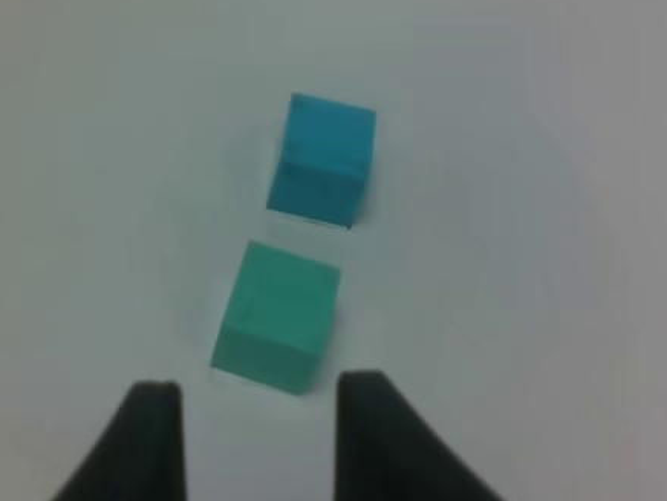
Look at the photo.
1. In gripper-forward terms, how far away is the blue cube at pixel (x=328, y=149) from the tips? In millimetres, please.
286 mm
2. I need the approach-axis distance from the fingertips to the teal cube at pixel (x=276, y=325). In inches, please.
8.3 in
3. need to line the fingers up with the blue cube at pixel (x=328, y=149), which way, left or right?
Right
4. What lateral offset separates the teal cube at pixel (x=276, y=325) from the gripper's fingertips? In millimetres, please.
20 mm right
